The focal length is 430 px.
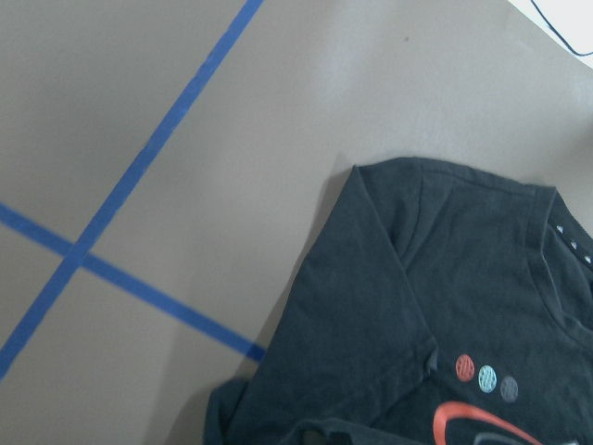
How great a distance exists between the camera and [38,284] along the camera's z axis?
254mm

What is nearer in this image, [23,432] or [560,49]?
[23,432]

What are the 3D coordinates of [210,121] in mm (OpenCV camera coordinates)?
(-61, -73, 305)

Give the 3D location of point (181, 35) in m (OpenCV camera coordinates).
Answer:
(-0.083, -0.136, 0.308)

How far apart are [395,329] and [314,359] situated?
0.221ft

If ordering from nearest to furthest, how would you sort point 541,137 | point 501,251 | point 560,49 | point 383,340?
point 383,340 → point 501,251 → point 541,137 → point 560,49

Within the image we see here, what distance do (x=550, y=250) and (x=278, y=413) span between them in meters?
0.279

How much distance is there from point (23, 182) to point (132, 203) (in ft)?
0.207

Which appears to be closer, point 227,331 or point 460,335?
point 227,331

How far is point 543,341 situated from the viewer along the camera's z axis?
365mm

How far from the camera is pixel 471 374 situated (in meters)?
0.334

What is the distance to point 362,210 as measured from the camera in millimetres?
331

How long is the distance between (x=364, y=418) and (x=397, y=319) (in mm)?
73

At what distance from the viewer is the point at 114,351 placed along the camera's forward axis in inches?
10.28

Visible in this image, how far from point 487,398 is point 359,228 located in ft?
0.548

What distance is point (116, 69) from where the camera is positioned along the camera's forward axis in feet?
0.950

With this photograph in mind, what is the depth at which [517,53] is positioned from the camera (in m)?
0.417

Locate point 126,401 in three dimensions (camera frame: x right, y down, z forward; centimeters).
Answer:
(-10.2, 10.6, 25.8)

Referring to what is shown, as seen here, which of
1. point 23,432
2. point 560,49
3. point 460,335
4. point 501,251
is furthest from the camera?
point 560,49

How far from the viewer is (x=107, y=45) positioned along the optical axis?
290 millimetres

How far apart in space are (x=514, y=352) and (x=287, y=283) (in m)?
0.201

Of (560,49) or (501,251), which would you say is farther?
(560,49)

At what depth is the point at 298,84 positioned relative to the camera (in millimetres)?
333
